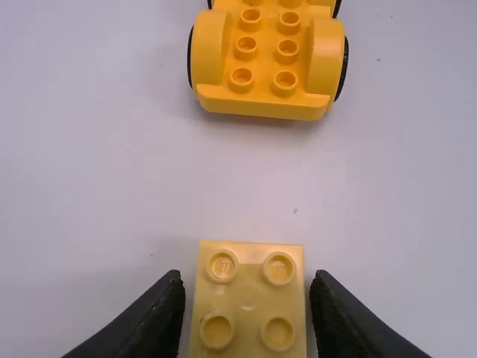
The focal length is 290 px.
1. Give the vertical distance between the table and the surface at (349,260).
roughly 0 centimetres
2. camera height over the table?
roughly 11 centimetres
